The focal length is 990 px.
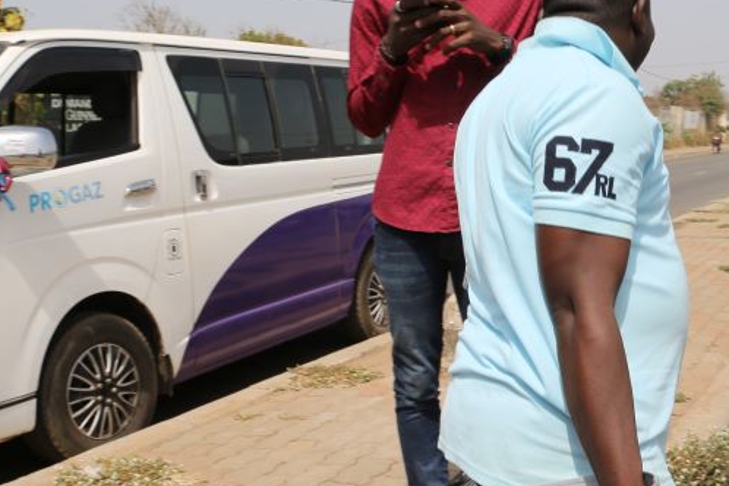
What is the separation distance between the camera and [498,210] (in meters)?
1.59

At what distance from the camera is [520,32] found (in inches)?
102

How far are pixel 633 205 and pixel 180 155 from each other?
4173 mm

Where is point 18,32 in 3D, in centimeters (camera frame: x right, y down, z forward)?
(-159, -97, 497)

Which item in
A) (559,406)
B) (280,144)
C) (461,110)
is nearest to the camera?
(559,406)

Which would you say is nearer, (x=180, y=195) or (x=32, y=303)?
(x=32, y=303)

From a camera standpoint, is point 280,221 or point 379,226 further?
point 280,221

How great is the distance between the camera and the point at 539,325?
158 centimetres

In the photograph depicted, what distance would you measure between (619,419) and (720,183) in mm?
25539

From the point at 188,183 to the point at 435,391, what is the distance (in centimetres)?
303

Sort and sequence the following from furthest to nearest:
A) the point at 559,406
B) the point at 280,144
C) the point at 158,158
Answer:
the point at 280,144
the point at 158,158
the point at 559,406

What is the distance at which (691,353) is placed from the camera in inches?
242

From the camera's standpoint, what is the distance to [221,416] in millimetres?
5226

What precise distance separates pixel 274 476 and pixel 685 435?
184 centimetres

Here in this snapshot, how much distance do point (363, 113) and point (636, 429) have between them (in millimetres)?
1406

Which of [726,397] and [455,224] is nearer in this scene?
[455,224]

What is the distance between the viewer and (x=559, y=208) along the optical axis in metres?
1.42

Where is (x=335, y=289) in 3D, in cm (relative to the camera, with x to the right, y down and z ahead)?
(-17, 30, 655)

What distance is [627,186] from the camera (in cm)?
143

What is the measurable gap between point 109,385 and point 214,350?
2.52ft

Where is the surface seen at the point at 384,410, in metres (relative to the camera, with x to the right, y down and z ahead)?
(0.11, 0.87, 5.18)

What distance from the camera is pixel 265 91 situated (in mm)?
6188

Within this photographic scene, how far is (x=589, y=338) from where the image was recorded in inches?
56.3
